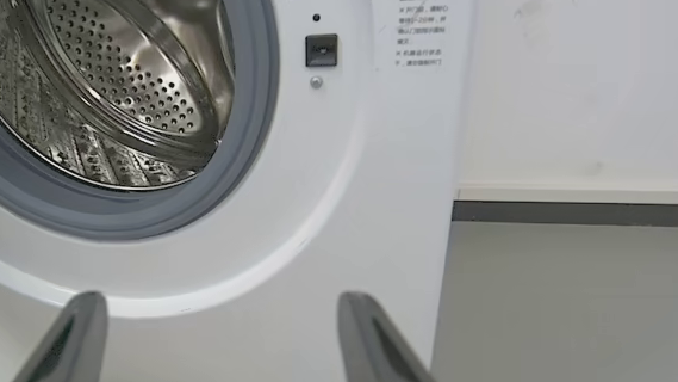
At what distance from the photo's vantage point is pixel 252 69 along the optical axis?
44.5cm

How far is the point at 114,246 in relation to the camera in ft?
1.74

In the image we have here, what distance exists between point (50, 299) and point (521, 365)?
2.030 feet

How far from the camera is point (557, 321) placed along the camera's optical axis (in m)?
0.92

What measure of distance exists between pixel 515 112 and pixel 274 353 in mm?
660

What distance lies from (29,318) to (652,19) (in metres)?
0.94

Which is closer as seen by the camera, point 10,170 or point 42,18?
point 10,170

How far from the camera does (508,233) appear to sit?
112.8cm

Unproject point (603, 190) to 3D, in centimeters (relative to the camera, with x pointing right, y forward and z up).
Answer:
(43.0, 110.4, -0.4)

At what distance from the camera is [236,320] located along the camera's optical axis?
54.0cm

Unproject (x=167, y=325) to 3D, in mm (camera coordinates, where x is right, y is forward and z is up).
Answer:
(-167, 549, -129)

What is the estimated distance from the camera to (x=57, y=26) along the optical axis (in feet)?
2.65

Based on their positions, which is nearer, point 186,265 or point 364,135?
point 364,135

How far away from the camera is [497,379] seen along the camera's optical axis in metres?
0.81

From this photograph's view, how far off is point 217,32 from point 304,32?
0.40 metres

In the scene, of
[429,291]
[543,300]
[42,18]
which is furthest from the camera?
[543,300]

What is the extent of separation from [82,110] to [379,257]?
21.61 inches

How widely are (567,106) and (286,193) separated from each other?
690 mm

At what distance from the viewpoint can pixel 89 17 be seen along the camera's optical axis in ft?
2.63

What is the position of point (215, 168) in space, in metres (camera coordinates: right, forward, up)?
(-0.103, 0.484, 0.020)

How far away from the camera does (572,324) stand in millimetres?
911

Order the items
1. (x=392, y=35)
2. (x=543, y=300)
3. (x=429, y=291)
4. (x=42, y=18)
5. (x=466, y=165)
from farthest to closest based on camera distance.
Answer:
(x=466, y=165)
(x=543, y=300)
(x=42, y=18)
(x=429, y=291)
(x=392, y=35)

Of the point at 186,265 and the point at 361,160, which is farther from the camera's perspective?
the point at 186,265
